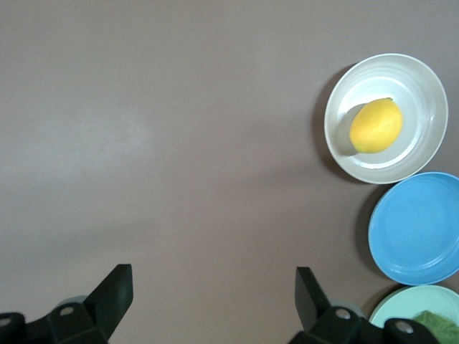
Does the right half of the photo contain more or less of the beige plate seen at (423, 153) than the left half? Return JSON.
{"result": "more"}

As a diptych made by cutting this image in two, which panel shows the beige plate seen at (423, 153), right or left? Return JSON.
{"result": "right"}

